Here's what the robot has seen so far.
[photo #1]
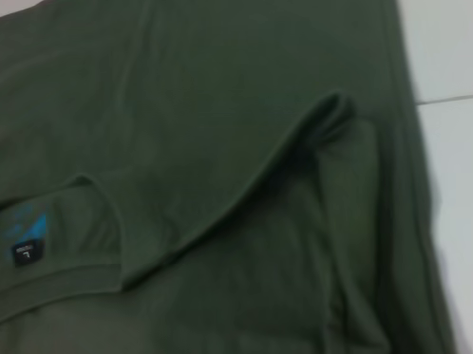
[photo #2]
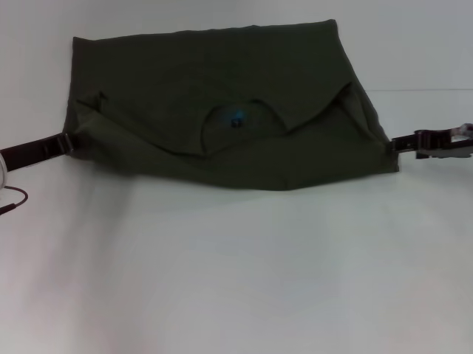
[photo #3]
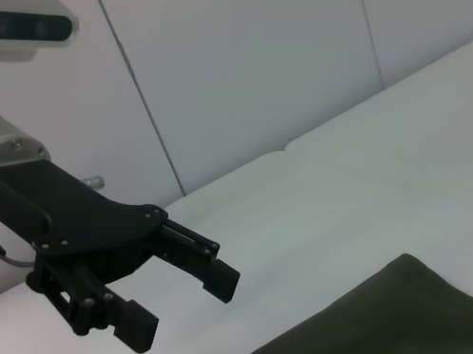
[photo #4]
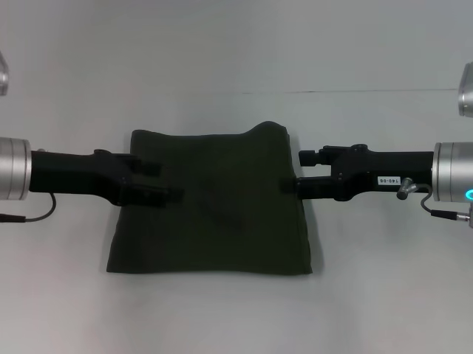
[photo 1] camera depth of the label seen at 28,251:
14.7 in
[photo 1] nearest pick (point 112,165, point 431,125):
point 431,125
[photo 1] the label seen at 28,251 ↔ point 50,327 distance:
2.5 in
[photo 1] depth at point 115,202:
14.6 in
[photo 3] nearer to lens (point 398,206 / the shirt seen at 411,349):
the shirt seen at 411,349
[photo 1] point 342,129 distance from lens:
12.4 in
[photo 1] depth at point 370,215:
11.3 in
